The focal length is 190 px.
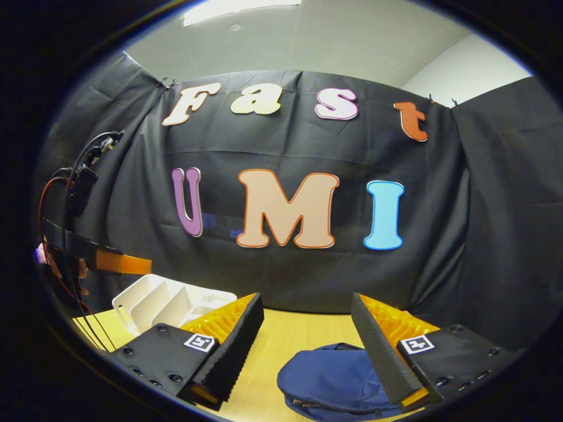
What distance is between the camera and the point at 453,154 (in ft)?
1.81

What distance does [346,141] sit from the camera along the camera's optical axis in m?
0.64

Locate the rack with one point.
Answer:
[163, 299]

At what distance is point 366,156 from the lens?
635 millimetres

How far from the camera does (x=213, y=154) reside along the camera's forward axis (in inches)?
27.53

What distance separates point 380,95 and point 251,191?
76.9 centimetres

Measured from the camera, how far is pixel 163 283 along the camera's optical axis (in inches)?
21.60

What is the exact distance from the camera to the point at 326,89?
0.65 meters

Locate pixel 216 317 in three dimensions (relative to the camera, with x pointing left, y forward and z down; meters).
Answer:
(0.042, 0.090, 0.070)

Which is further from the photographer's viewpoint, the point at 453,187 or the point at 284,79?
the point at 284,79

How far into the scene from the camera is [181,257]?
29.01 inches

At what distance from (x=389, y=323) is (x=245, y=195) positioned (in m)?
0.65

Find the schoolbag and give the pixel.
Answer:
(331,378)

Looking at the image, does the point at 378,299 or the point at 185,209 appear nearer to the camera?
the point at 378,299

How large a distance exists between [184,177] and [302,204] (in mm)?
507

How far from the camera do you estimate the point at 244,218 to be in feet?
2.24

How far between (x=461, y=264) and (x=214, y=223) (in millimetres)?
1092

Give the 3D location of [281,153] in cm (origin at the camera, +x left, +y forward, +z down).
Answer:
(0.6, 65.4, -23.7)
